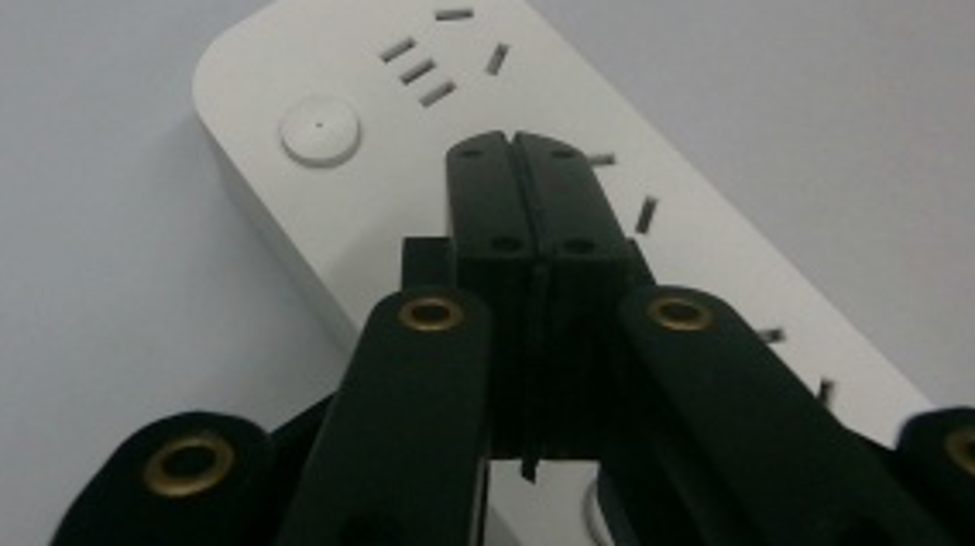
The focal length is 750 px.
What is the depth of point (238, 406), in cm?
14.7
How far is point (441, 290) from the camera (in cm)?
7.9
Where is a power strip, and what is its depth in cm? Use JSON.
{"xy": [403, 56], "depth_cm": 14.5}
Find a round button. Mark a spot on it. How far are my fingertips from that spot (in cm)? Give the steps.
Where the fingertips would meet: at (523, 247), depth ≈ 11.2 cm
Round button: at (320, 121), depth ≈ 13.6 cm
Forward = object depth − fingertip depth = 13.6 − 11.2 = 2.4 cm
Right of the fingertips ≈ -3.5 cm
Down from the fingertips ≈ -2.2 cm
Total distance = √(forward² + right² + down²) = √(2.4² + (-3.5)² + (-2.2)²) = 4.8 cm
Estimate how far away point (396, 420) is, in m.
0.062
